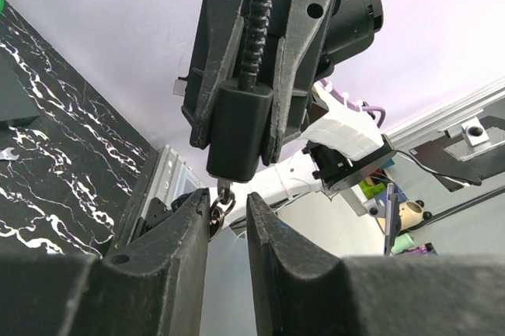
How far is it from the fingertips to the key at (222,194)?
Looks like 0.6 inches.
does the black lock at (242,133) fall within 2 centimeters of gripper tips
no
